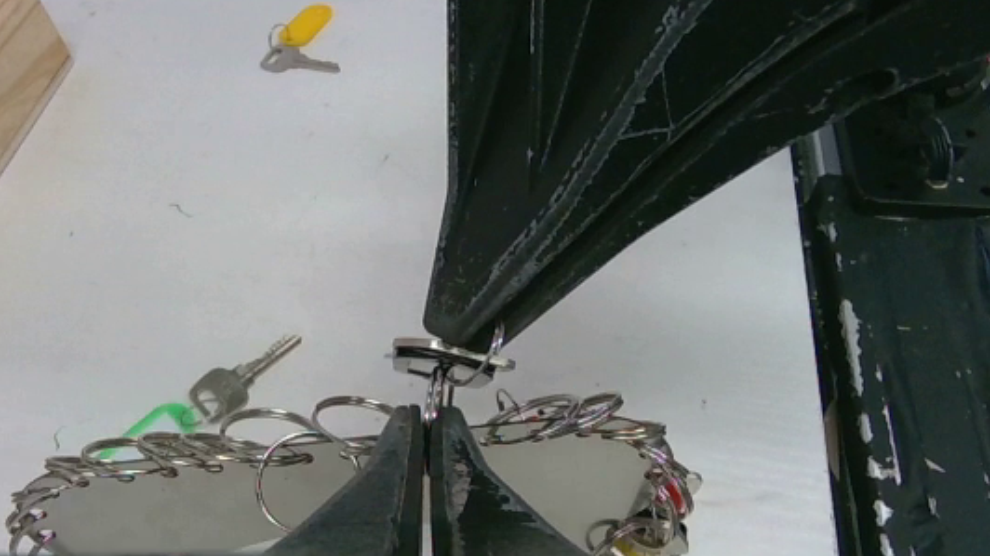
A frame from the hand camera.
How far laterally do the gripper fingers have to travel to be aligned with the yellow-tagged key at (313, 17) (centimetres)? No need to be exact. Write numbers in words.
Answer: Eight centimetres to the left
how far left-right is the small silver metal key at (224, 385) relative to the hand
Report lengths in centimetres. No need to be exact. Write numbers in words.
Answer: Nine centimetres to the left
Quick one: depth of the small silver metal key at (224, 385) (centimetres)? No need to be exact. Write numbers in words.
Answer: Thirty-one centimetres
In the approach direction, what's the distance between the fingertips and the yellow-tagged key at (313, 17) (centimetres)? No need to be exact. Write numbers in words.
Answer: Thirty-eight centimetres
